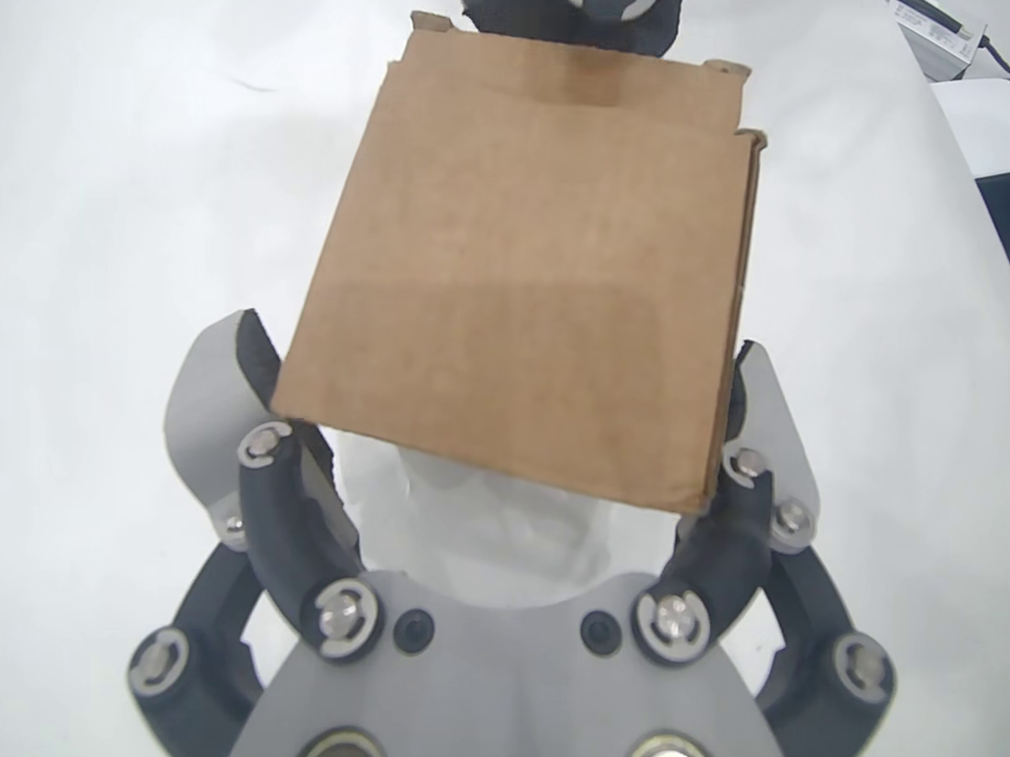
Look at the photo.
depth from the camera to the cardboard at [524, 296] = 3.2 inches
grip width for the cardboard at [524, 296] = 3.2 inches
